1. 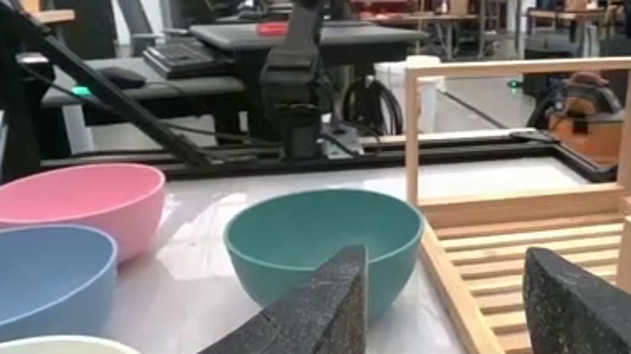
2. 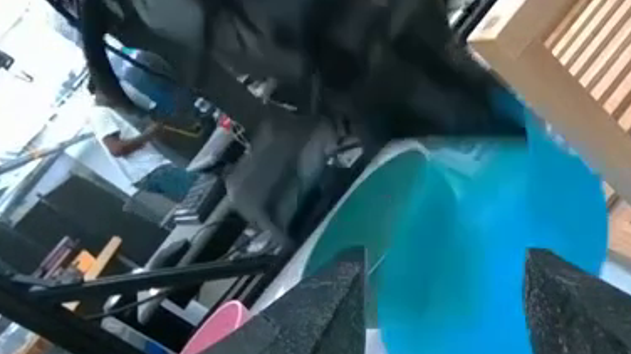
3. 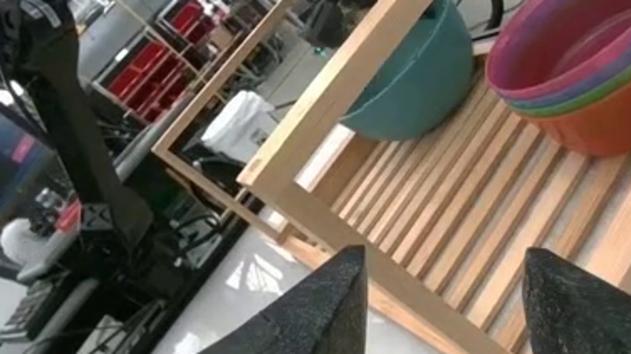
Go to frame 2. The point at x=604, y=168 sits 14.9 cm from the camera.
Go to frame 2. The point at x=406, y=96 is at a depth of 23.9 cm.
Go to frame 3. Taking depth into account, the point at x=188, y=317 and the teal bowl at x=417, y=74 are 43.0 cm apart.
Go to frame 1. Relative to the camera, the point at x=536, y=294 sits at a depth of 9.6 cm.
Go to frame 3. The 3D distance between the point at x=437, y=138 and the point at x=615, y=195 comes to 21.5 cm.
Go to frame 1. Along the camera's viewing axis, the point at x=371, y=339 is 38.4 cm out.
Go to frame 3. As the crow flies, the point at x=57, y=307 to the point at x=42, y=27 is 71.6 cm.
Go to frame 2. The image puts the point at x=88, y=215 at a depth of 363.6 cm.
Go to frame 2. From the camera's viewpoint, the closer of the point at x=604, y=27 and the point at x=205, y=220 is the point at x=604, y=27.
